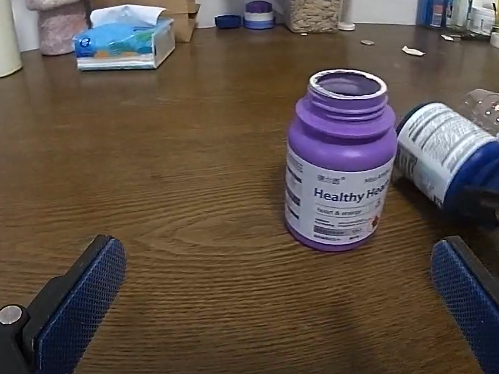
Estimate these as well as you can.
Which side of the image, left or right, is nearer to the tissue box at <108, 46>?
Left

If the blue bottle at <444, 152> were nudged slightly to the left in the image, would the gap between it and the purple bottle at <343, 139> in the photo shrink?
Yes

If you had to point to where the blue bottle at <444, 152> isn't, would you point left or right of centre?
Left

